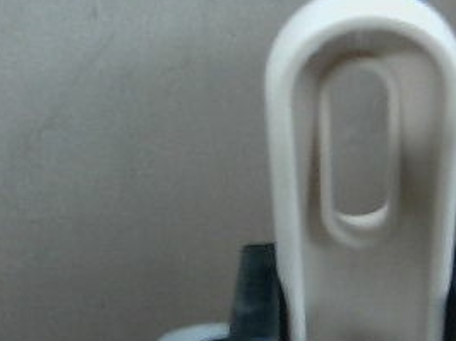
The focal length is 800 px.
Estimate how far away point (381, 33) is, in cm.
12.6
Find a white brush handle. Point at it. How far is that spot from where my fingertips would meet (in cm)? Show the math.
Where the fingertips would meet: at (362, 282), depth ≈ 15.9 cm
White brush handle: at (366, 276), depth ≈ 15.3 cm
Ahead = object depth − fingertip depth = 15.3 − 15.9 = -0.6 cm
Right of the fingertips ≈ 0.0 cm
Down from the fingertips ≈ -0.3 cm
Total distance = √(ahead² + right² + down²) = √((-0.6)² + 0.0² + (-0.3)²) = 0.7 cm
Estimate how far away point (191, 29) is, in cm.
25.1
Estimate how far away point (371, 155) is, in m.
0.250
